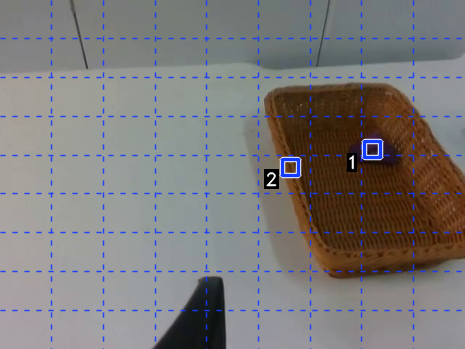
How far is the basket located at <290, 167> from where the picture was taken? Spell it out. Fifty-two centimetres
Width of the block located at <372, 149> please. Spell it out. Four centimetres
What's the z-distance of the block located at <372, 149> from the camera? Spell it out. Fifty-nine centimetres
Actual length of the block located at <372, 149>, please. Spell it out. Six centimetres
